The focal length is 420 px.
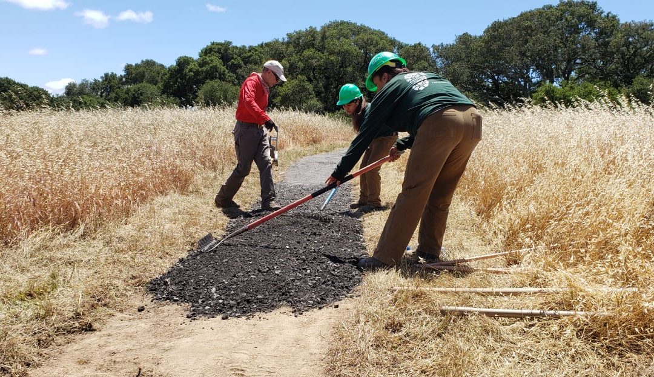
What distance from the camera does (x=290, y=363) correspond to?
2512 mm

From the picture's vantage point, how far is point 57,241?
3875 millimetres

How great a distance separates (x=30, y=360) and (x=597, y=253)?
4.07 m

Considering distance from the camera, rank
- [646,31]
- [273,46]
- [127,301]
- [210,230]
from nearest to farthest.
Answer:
1. [127,301]
2. [210,230]
3. [646,31]
4. [273,46]

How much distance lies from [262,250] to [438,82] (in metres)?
2.33

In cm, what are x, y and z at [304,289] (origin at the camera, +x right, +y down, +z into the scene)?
(-18, 83, 345)

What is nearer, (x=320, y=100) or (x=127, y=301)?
(x=127, y=301)

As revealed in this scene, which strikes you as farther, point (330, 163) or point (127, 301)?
point (330, 163)

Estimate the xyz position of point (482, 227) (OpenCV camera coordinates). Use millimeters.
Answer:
(1724, 432, 4629)

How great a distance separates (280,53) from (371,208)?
124 feet

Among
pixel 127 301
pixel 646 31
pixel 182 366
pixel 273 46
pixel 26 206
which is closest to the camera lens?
pixel 182 366

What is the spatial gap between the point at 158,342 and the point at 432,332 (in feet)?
5.81

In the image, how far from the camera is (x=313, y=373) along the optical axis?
2.42 meters

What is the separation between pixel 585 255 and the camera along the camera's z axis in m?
3.45

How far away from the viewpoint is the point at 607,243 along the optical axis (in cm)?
344

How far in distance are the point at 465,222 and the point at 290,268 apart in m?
2.37

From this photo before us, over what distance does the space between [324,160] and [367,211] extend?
20.3ft

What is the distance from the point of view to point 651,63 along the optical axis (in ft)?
109

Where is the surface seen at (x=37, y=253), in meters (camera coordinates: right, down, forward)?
(-2.54, 0.57, 3.68)

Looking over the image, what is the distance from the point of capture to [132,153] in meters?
6.33

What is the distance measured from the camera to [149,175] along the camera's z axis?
5930 millimetres

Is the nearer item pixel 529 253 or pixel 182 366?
pixel 182 366

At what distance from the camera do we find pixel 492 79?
40.1 m
